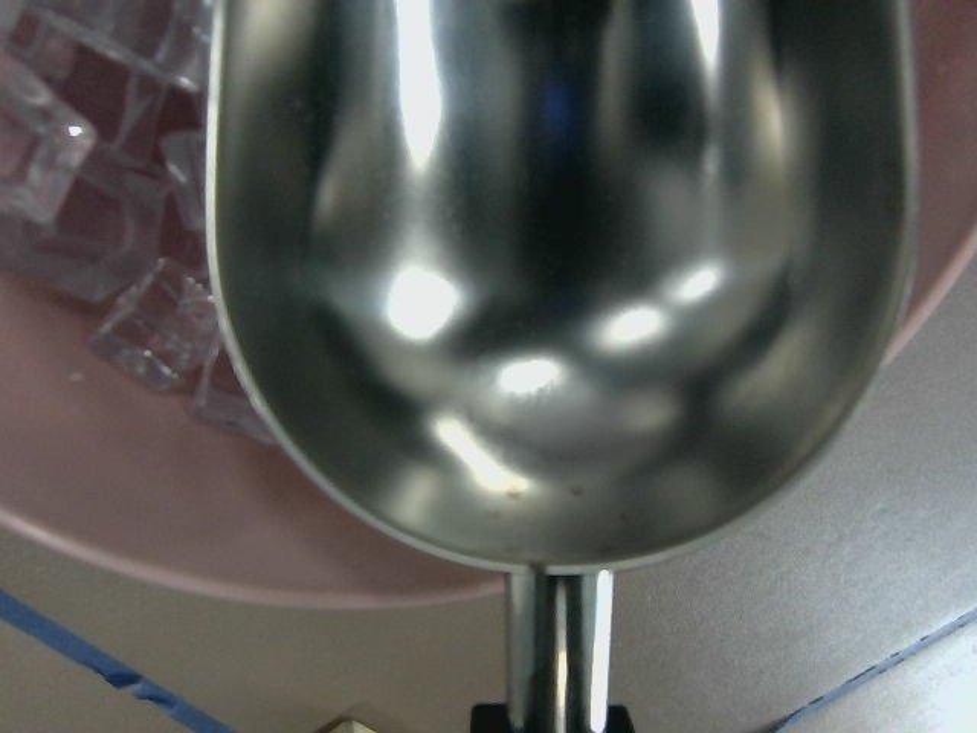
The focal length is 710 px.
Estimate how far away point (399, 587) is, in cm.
13.9
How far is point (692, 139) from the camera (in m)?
0.11
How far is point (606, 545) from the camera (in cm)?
10.6
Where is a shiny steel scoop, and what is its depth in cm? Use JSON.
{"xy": [561, 263], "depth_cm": 11.9}
